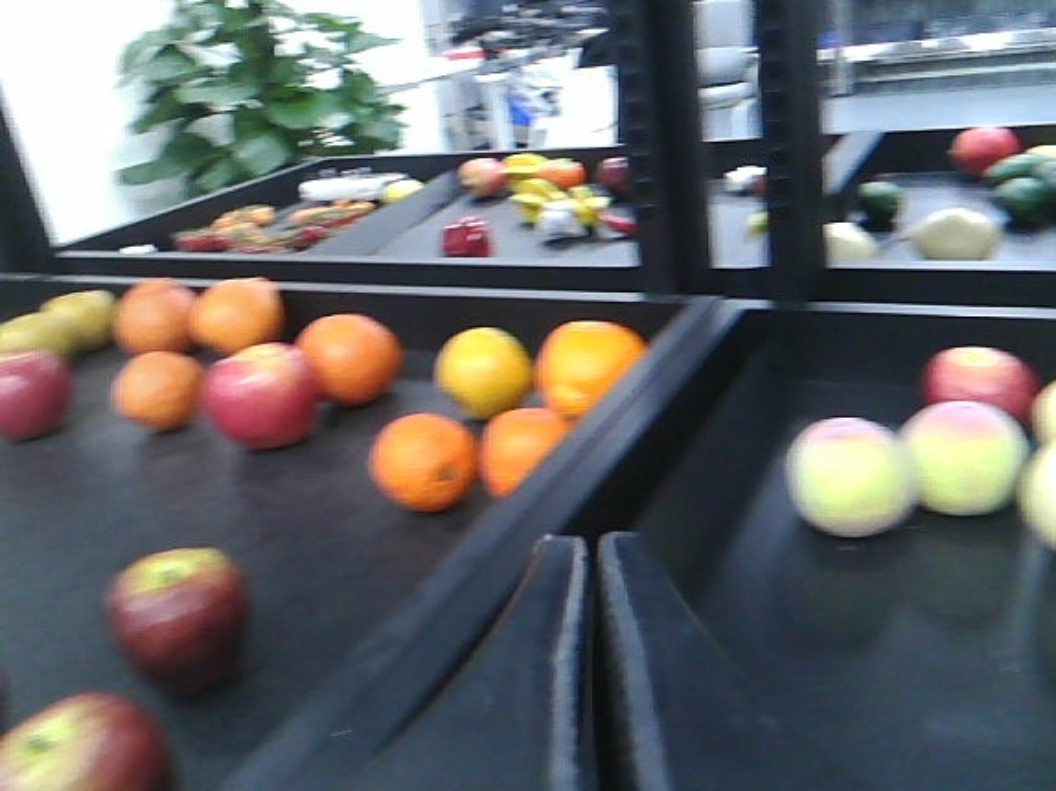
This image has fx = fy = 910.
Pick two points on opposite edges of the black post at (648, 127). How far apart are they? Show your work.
True size ≈ 7.9 cm
Edges: (620, 130), (699, 124)
Size in pixels = sqrt((699 - 620)^2 + (130 - 124)^2) = 79 px
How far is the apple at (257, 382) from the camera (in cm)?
84.1
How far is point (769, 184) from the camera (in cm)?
80.6
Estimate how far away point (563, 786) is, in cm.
6.7
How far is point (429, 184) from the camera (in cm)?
171.2
